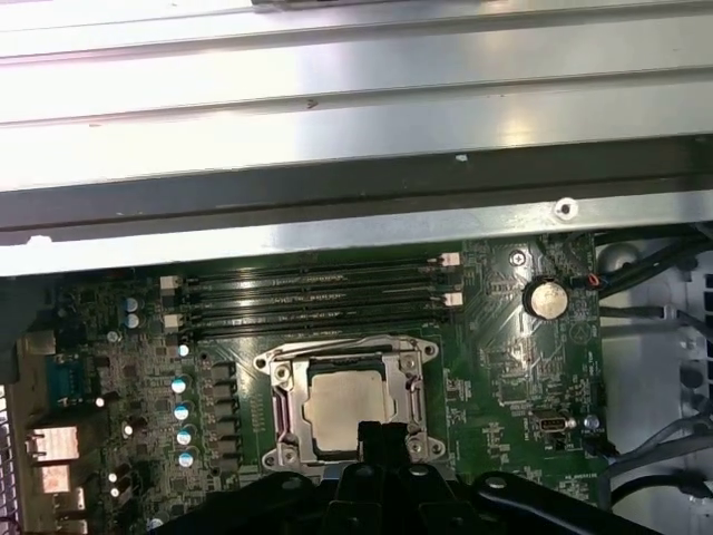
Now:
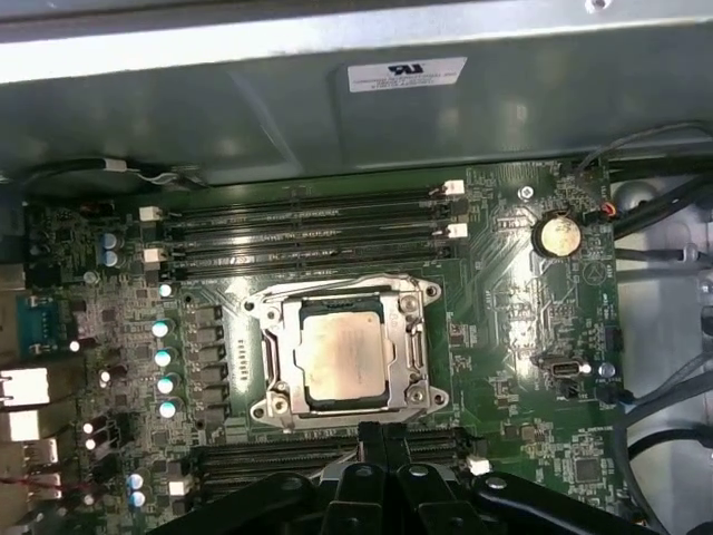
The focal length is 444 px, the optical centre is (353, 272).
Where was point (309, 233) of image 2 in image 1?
[316, 296]
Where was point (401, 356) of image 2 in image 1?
[401, 410]
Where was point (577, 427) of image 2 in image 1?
[564, 474]
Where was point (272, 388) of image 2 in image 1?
[282, 439]
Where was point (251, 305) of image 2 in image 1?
[262, 363]
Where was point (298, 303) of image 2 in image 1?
[306, 362]
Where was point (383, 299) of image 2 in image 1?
[385, 358]
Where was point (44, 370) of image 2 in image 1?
[73, 428]
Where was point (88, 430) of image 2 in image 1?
[113, 479]
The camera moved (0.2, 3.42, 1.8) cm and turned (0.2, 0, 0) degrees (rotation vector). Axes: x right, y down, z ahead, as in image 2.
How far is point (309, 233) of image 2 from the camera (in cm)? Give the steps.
In image 1: (316, 296)
Lens distortion: small
Without the rotation = (316, 296) rotated by (-0.2, 0, 0) degrees = (316, 298)
Parallax in y = 298 − 233 = 65 px
Pixels from centre = 298 − 272 = 26 px
Depth = (focal length × move down − pixels from centre × move ahead) ÷ parallax = (444 × 3.42 − 26 × 1.8) ÷ 65 = (1518.48 − 46.8) ÷ 65 = 1471.68 ÷ 65 = 22.6 cm
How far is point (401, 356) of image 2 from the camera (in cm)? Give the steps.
In image 1: (401, 410)
Lens distortion: small
Without the rotation = (401, 410) rotated by (-0.2, 0, 0) degrees = (401, 412)
Parallax in y = 412 − 356 = 56 px
Pixels from centre = 412 − 272 = 140 px
Depth = (focal length × move down − pixels from centre × move ahead) ÷ parallax = (444 × 3.42 − 140 × 1.8) ÷ 56 = (1518.48 − 252) ÷ 56 = 1266.48 ÷ 56 = 22.6 cm
